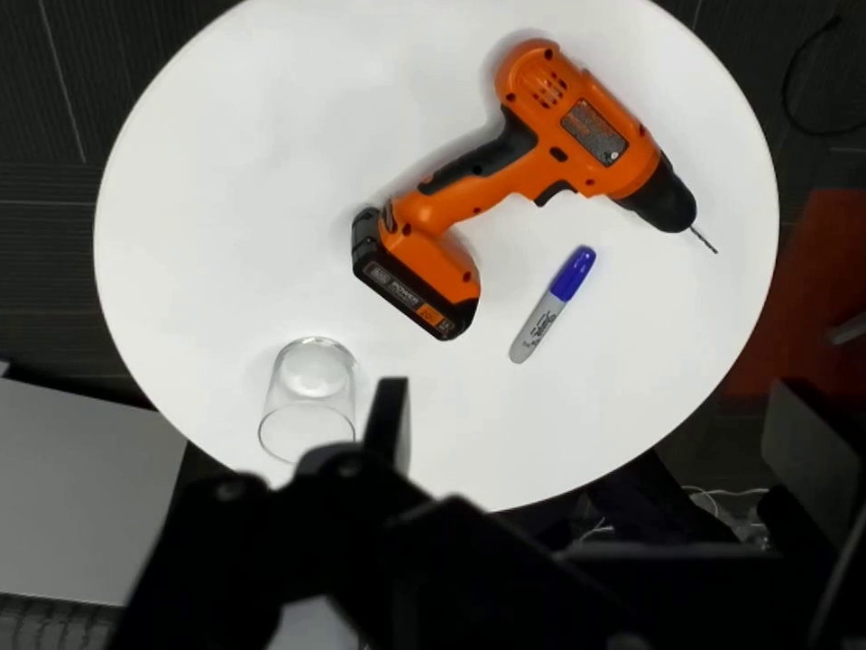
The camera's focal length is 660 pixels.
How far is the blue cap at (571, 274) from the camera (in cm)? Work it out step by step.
Actual size ≈ 5.1 cm
Opposite edges: (557, 297), (590, 247)
Apparent size = √((590 - 557)² + (297 - 247)²) = 60 px
Distance = focal length · actual size / apparent size = 660 · 5.1 / 60 = 56.1 cm
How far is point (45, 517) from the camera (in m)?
1.24
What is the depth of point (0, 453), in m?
1.29
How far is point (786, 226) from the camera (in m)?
1.53
